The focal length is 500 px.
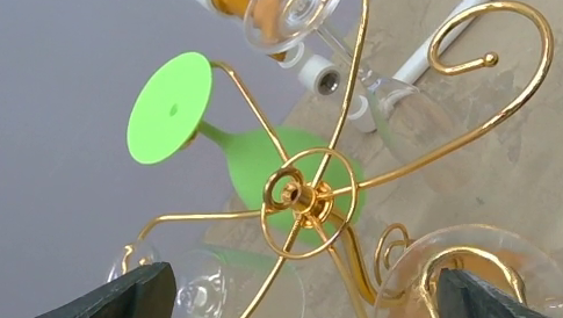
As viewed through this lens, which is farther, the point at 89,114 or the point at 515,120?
the point at 89,114

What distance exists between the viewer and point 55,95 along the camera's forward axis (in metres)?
0.585

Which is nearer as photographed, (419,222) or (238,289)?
(238,289)

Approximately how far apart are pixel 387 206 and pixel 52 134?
39.6 centimetres

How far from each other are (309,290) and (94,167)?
306mm

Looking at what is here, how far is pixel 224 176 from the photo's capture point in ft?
2.459

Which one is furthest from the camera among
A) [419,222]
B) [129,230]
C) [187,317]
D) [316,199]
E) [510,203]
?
[129,230]

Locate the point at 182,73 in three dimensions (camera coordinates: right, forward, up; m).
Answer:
(-0.060, 0.319, 0.052)

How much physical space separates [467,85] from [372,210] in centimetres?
18.7

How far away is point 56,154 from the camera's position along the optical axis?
61.3 cm

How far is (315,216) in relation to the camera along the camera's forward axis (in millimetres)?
239

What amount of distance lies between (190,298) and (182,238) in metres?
0.466

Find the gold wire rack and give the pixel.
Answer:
[307,199]

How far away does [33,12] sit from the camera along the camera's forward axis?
0.542 m

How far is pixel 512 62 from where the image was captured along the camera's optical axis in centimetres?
55.8

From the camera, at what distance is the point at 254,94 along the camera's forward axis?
2.345 ft

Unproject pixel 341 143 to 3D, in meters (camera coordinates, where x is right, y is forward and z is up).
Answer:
(0.082, 0.669, 0.020)

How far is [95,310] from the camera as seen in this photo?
0.105 meters
